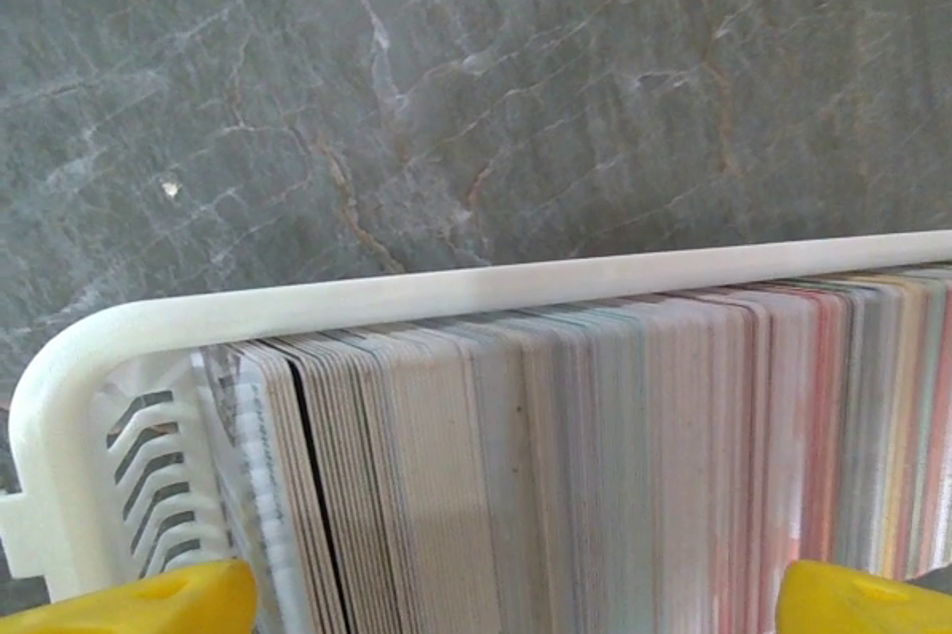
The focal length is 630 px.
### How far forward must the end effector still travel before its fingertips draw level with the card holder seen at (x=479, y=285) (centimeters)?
4.3

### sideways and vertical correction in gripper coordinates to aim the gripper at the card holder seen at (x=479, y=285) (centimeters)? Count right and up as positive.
(-0.7, 3.3)

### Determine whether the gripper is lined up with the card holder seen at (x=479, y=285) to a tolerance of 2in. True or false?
true

